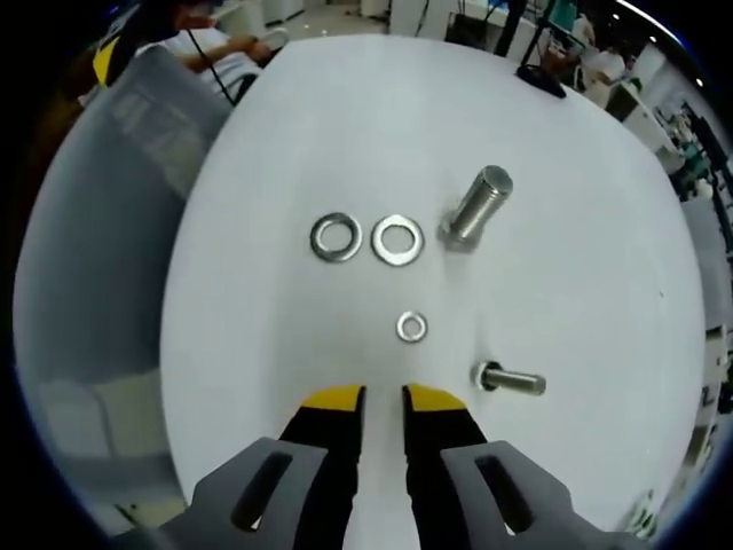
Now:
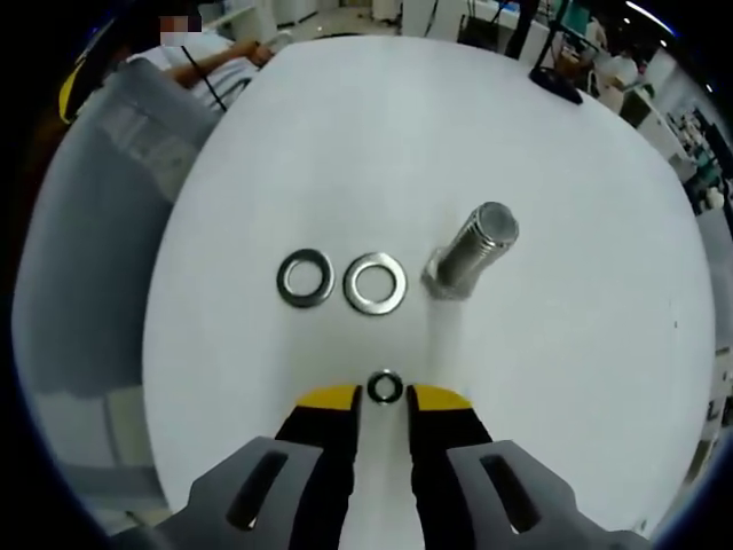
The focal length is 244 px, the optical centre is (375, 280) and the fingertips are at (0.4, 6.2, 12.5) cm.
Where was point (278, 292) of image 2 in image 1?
[312, 249]
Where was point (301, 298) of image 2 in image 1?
[333, 253]
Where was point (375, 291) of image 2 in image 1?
[397, 245]
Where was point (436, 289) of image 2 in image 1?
[449, 241]
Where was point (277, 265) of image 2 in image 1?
[309, 226]
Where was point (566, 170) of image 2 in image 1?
[551, 153]
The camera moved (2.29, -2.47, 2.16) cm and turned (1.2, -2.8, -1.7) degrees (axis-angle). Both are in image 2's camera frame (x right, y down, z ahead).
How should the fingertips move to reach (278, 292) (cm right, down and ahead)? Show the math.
Match in image 1: (312, 249)
Lens distortion: small
With the camera's turn undone = (312, 249) rotated by (-1.2, 2.8, 1.7) degrees = (326, 253)
Disparity in x = 326 − 278 = 48 px
Pixels from centre = 326 − 375 = -49 px
Depth = (focal length × move right − pixels from centre × move ahead) ÷ disparity = (244 × 2.29 − (-49) × 2.16) ÷ 48 = (558.76 − (-105.84)) ÷ 48 = 664.6 ÷ 48 = 13.8 cm
Right of the camera ≈ -5.8 cm
Down from the camera ≈ 0.8 cm
Offset = (right, down, depth) − fingertips = (-5.8, 0.8, 13.8) − (0.4, 6.2, 12.5) = (-6.2, -5.4, 1.3) cm
Between the fingers? no
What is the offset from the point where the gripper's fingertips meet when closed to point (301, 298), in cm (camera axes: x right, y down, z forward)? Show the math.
Match in image 1: (333, 253)
Lens distortion: small
With the camera's turn undone = (333, 253) rotated by (-1.2, 2.8, 1.7) degrees = (346, 257)
Disparity in x = 346 − 301 = 45 px
Pixels from centre = 346 − 375 = -29 px
Depth = (focal length × move right − pixels from centre × move ahead) ÷ disparity = (244 × 2.29 − (-29) × 2.16) ÷ 45 = (558.76 − (-62.64)) ÷ 45 = 621.4 ÷ 45 = 13.8 cm
Right of the camera = (x − centre x) × depth ÷ focal length = (301 − 375) × 13.8 ÷ 244 = -4.2 cm
Down from the camera = (y − centre y) × depth ÷ focal length = (298 − 280) × 13.8 ÷ 244 = 1.0 cm
Offset = (right, down, depth) − fingertips = (-4.2, 1.0, 13.8) − (0.4, 6.2, 12.5) = (-4.6, -5.2, 1.3) cm
Between the fingers? no
